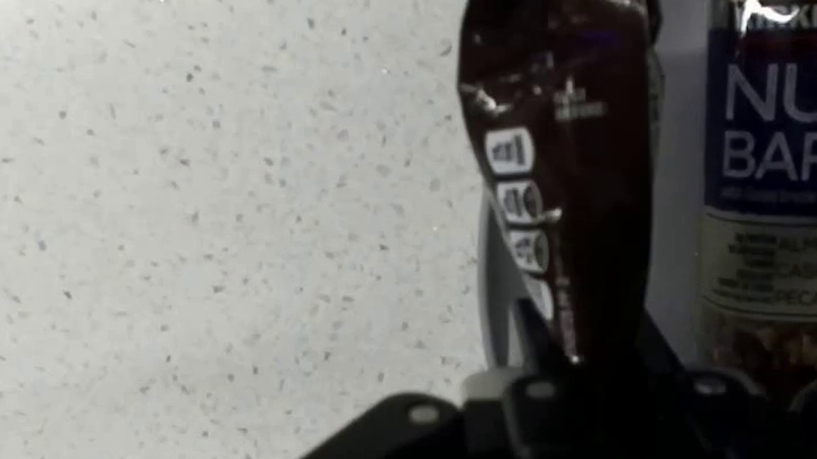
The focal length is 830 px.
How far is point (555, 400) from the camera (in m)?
0.122
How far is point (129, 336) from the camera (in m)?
0.255
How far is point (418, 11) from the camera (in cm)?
20.8
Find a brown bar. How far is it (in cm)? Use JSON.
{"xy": [563, 127], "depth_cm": 12.6}
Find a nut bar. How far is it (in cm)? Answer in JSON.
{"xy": [791, 127], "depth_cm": 17.4}
